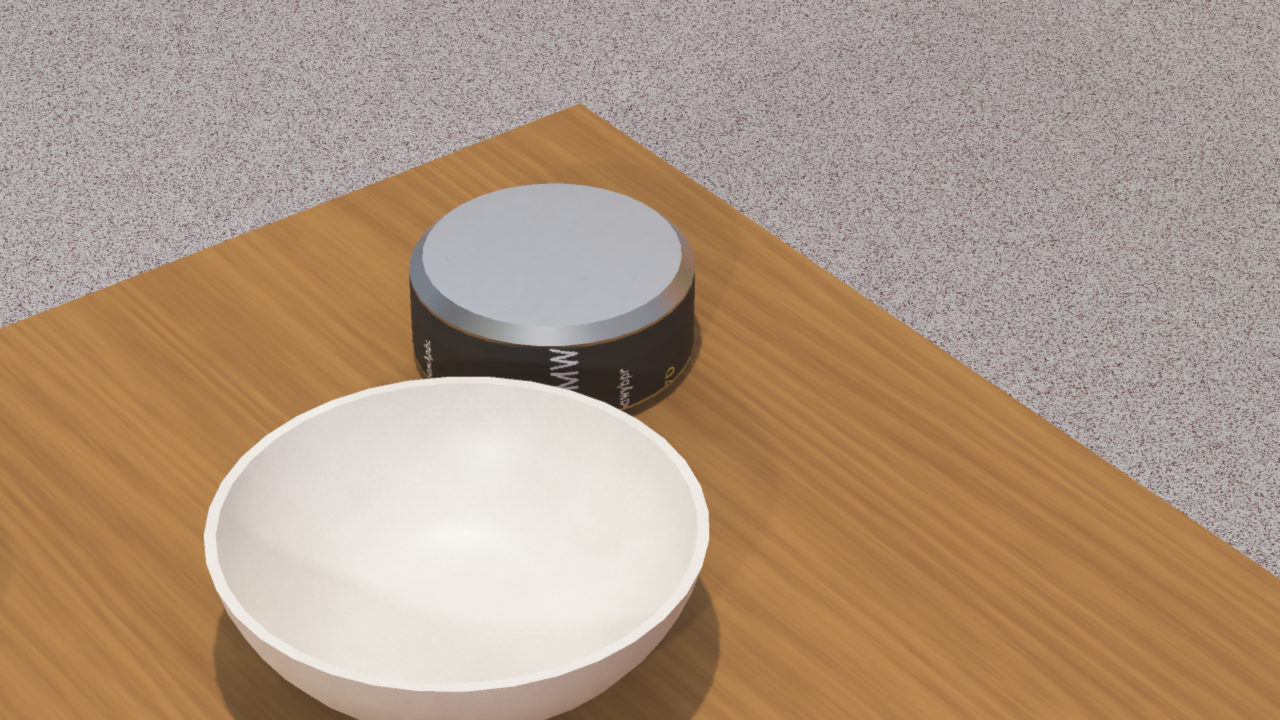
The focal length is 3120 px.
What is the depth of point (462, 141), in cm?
222.2
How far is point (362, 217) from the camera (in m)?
1.005
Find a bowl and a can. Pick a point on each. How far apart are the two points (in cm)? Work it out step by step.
Bowl: pixel (457, 549), depth ≈ 85.9 cm
Can: pixel (555, 293), depth ≈ 90.8 cm
Gap in the image plane ≈ 7.6 cm
Depth gap = 90.8 − 85.9 = 4.9 cm
Distance = √(gap in the image plane² + depth gap²) = √(7.6² + 4.9²) = 9.0 cm
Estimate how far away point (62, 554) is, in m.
0.864
